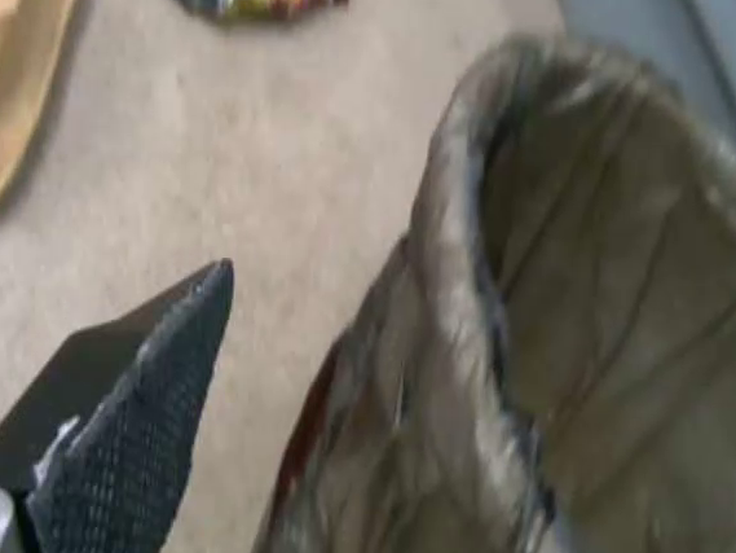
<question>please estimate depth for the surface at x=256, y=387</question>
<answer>Depth: 0.416 meters.</answer>
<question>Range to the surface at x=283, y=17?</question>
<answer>The camera is 0.609 meters from the surface at x=283, y=17.</answer>
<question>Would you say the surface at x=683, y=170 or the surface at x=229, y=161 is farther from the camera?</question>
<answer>It's the surface at x=229, y=161.</answer>
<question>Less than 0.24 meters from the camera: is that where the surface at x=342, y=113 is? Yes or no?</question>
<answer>no</answer>
